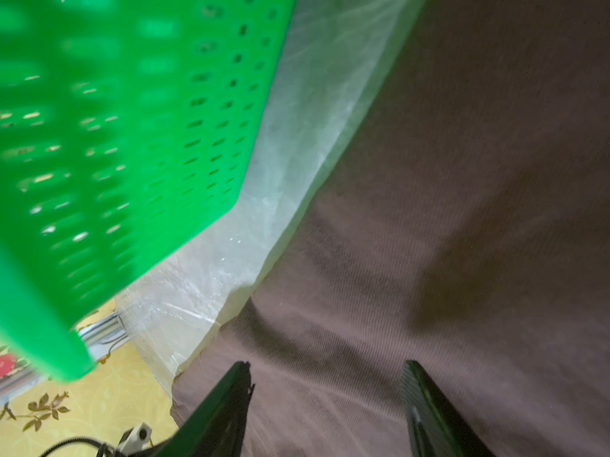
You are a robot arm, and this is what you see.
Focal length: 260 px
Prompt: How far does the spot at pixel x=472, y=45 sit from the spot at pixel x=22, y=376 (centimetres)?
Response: Roughly 106.6 cm

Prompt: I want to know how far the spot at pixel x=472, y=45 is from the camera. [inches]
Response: Roughly 2.5 in

